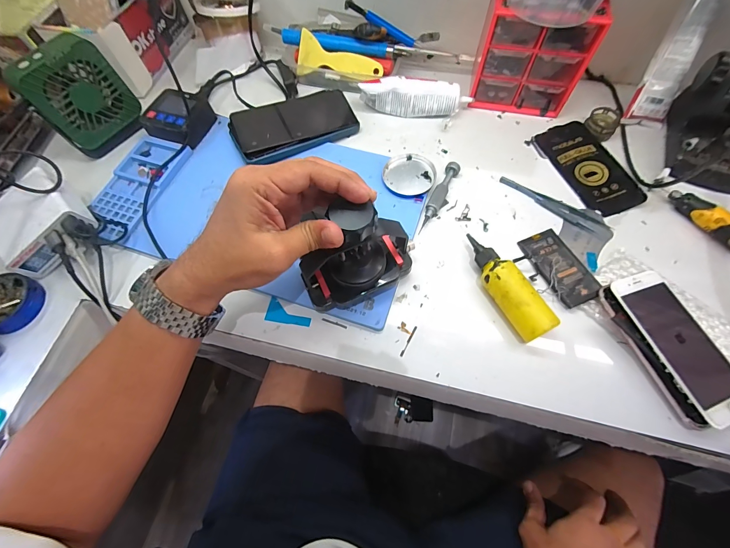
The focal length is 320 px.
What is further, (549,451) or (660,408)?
(549,451)

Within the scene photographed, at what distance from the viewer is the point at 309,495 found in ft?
1.356

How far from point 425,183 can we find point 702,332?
0.305 meters

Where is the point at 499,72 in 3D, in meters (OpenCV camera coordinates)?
(0.179, -0.269, 0.433)

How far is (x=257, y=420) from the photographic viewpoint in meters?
0.476

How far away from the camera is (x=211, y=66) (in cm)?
47.5

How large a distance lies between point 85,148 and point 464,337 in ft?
1.717

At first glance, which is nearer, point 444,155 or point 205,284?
point 205,284

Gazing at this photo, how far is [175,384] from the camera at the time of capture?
271 millimetres

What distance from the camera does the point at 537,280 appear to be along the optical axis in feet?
1.121

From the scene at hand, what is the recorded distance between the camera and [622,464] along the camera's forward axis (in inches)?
17.25

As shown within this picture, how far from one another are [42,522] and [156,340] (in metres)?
0.143

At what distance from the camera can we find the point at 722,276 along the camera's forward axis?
0.342m

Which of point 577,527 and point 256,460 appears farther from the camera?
point 256,460

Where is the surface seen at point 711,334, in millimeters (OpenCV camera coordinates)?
(333, 58, 311)

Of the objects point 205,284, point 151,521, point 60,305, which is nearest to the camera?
point 205,284

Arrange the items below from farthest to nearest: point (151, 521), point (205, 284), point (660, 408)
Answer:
point (151, 521) > point (660, 408) > point (205, 284)

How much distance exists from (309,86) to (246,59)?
0.342 ft

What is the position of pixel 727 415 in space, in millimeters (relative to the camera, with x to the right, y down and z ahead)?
(295, 115, 264)

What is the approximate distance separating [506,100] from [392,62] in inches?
6.77

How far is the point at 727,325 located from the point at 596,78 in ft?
1.258

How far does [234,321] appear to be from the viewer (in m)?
0.336

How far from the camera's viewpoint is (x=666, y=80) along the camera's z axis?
40.1cm
